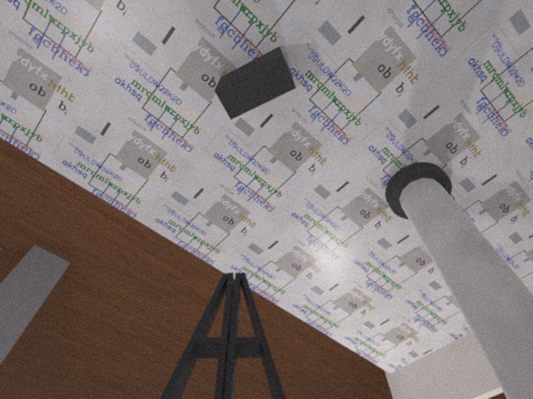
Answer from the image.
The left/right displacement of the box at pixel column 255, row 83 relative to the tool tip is 0.004 meters to the right.
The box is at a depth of 0.357 meters.
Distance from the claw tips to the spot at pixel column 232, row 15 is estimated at 0.346 meters.
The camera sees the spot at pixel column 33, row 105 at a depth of 0.431 meters.
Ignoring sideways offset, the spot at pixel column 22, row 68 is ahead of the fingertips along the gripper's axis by 0.343 meters.
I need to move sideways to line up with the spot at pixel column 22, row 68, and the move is 0.279 meters to the left.
